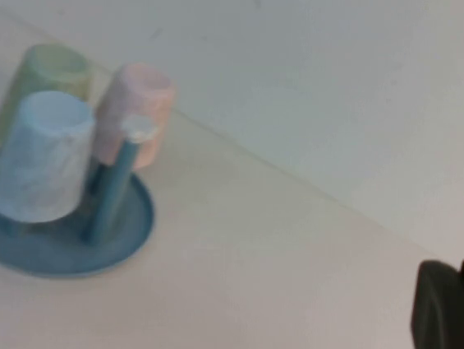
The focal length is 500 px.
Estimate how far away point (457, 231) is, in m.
0.717
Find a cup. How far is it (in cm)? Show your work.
Location: (43, 159)
Opposite edges: (31, 222), (55, 92)
Span in pixels = √((55 − 31)² + (222 − 92)²) = 132 px
Real span ≈ 10.8 cm
Distance from the camera = focal length × real span / span in pixels = 500 × 10.8 / 132 = 40.9 cm
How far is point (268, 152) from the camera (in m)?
0.741
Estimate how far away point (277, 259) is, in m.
0.571
